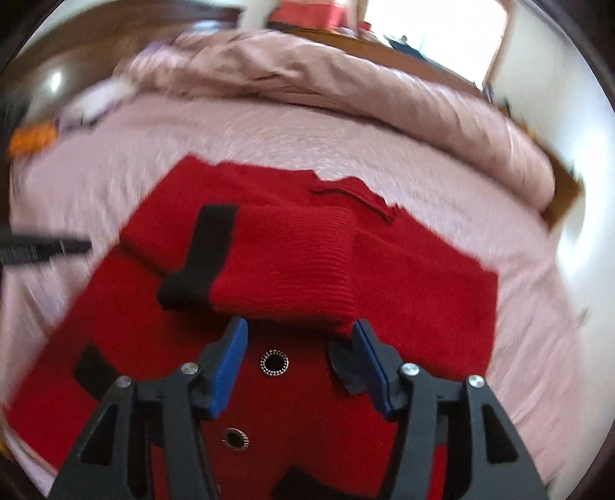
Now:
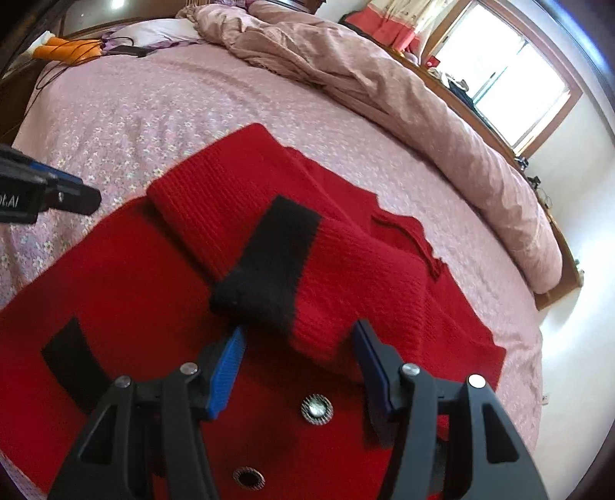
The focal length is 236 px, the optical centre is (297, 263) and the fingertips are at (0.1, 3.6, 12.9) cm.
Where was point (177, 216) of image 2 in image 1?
[141, 246]
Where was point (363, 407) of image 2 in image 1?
[324, 357]
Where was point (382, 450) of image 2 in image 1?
[353, 396]
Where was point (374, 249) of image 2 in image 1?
[286, 215]
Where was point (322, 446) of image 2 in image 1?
[285, 396]
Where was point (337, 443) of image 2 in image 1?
[304, 394]
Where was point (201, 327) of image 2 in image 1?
[174, 323]
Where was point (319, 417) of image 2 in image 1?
[278, 370]
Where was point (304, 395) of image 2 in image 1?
[261, 354]
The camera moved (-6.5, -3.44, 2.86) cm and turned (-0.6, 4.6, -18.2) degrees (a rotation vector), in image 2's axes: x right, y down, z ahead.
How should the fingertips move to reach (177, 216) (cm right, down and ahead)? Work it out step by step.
In image 1: (141, 246)
Lens distortion: too large to triangulate
Depth by eye: about 14.5 cm
Right of the camera: about -8.2 cm
Down from the camera: about -3.2 cm
Offset = (right, down, depth) - fingertips = (-8.2, -3.2, 14.5) - (0.1, 3.6, 12.9) = (-8.3, -6.8, 1.6) cm
Is that point where the fingertips would close? no
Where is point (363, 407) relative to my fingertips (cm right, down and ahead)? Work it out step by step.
In image 1: (324, 357)
Lens distortion: too large to triangulate
Depth by eye: about 14.4 cm
Right of the camera: about 4.8 cm
Down from the camera: about 10.5 cm
Offset = (right, down, depth) - fingertips = (4.8, 10.5, 14.4) - (0.1, 3.6, 12.9) = (4.7, 6.9, 1.5) cm
Is that point where the fingertips would close? no
